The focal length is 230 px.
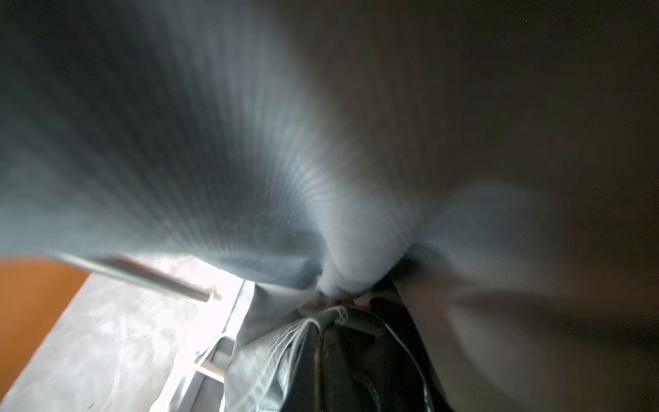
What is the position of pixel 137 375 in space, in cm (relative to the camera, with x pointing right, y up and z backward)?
(-30.6, -26.9, -38.1)

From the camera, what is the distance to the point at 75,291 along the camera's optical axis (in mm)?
516

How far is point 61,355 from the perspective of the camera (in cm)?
43.0

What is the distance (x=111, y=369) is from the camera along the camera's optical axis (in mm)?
396

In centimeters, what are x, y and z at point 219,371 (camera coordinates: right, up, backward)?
(-14.4, -22.3, -32.4)

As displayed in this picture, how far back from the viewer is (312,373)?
0.220 ft

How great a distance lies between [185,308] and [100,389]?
0.546ft

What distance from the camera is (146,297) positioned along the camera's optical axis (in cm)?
45.2

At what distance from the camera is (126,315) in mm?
442

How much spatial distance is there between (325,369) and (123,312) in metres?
0.56

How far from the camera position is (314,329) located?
0.08 meters

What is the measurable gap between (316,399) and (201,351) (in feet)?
1.23

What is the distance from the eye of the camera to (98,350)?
1.375 feet

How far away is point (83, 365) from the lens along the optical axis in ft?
1.35

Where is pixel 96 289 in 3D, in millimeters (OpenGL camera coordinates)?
(-477, -175, -487)
